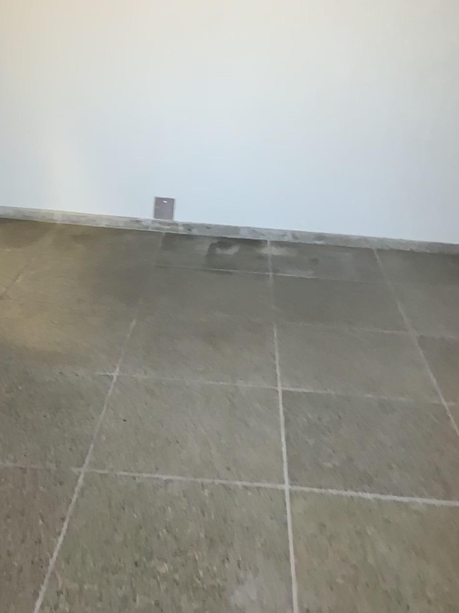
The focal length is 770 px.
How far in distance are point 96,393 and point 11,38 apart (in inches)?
103

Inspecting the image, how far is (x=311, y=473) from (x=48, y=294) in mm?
1840

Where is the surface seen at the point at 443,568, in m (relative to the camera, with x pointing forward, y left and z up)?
(2.30, -0.63, -0.77)

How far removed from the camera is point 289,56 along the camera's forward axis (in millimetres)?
4638

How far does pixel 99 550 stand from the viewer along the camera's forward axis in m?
2.26

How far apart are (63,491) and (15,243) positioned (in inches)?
96.1

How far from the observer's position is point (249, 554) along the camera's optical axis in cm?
230

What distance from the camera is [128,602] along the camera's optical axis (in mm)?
2087

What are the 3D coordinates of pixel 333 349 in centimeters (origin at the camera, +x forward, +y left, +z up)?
(362, -49, -20)

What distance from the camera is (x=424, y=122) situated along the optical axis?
477cm

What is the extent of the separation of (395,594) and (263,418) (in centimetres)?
96

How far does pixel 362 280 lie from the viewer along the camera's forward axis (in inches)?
176

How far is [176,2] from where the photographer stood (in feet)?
14.9

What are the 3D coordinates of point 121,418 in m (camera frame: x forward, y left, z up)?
(2.91, 0.41, -0.42)

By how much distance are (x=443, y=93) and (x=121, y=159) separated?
2025 millimetres

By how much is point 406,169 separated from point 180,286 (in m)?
1.72

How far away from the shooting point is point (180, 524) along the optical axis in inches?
94.2

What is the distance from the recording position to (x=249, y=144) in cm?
485
